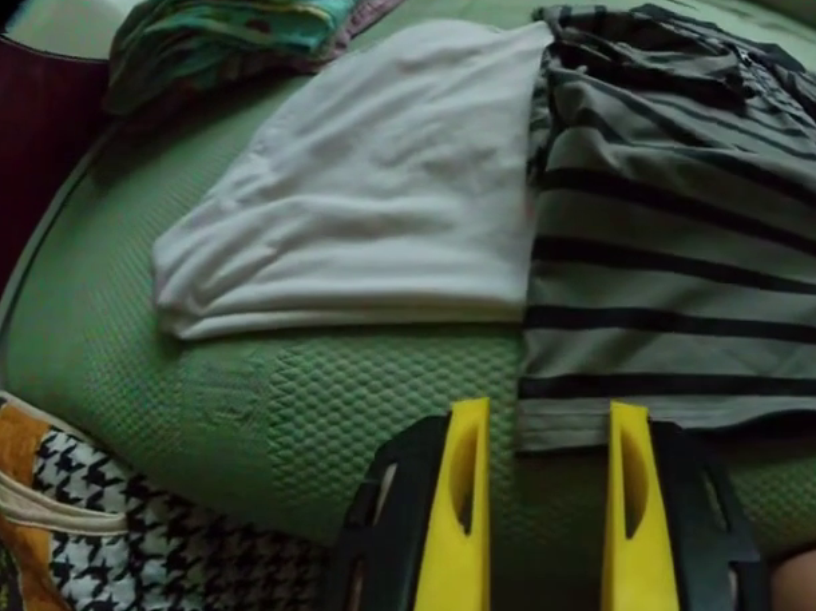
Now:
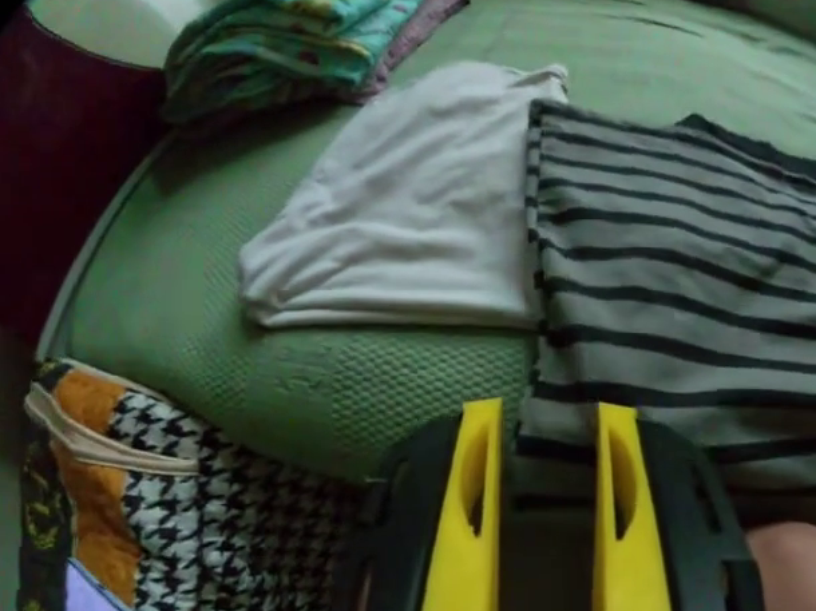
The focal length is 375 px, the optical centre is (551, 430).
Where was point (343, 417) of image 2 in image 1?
[284, 460]
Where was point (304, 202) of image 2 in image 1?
[237, 178]
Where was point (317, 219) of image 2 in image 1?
[251, 196]
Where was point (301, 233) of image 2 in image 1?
[230, 215]
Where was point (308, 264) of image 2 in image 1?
[236, 252]
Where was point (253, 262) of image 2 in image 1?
[168, 256]
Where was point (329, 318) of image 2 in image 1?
[261, 324]
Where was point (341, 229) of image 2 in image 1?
[280, 205]
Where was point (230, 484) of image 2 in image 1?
[168, 539]
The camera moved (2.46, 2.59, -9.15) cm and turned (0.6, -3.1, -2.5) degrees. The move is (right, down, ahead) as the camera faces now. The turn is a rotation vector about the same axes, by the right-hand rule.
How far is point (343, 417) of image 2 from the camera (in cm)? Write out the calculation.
Same point in image 1: (284, 460)
Lens distortion: too large to triangulate
Estimated depth ≈ 30.6 cm
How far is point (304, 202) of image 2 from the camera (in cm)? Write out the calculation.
Same point in image 1: (237, 178)
Lens distortion: too large to triangulate
Estimated depth ≈ 31.3 cm
